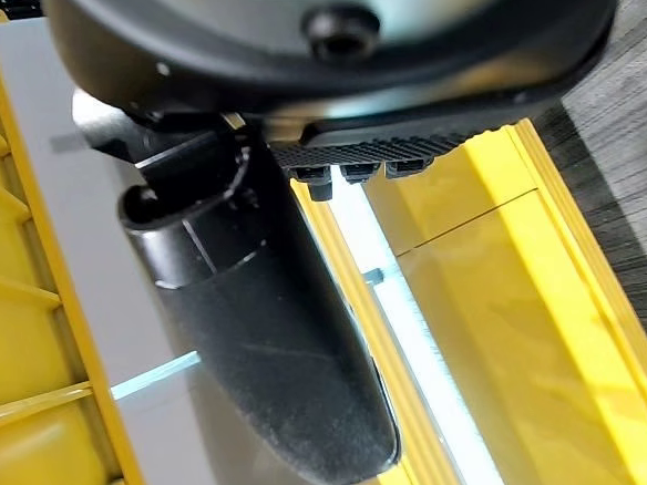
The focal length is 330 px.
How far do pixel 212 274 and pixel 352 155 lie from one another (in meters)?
0.042

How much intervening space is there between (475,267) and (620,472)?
1.327ft

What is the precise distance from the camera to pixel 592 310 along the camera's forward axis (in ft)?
1.685

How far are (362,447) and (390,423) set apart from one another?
11 millimetres

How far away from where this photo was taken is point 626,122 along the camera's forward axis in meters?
0.549

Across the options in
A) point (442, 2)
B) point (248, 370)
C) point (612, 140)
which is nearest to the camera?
point (442, 2)

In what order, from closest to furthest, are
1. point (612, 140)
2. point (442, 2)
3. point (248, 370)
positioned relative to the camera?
1. point (442, 2)
2. point (248, 370)
3. point (612, 140)

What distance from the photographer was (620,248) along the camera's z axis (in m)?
0.608

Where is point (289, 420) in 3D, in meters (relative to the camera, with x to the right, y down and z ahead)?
(-0.008, 0.044, 0.081)

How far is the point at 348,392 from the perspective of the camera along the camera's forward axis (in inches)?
3.26

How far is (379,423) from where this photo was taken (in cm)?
8.9

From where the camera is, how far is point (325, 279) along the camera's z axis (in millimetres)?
75

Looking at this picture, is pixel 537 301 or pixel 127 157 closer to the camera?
pixel 127 157

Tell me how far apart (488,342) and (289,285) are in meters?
0.769

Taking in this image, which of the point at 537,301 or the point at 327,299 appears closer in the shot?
the point at 327,299

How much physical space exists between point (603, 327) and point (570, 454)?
29.5cm

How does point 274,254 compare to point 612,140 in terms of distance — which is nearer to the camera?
point 274,254

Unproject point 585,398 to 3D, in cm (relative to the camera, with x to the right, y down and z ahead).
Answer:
(44.3, 26.3, 56.0)

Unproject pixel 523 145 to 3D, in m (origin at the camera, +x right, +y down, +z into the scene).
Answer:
(0.317, -0.154, 0.538)

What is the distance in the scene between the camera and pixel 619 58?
0.529 metres

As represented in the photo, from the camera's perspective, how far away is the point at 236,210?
59 mm

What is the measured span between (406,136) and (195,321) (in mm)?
57

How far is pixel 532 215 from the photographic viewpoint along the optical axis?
552 millimetres
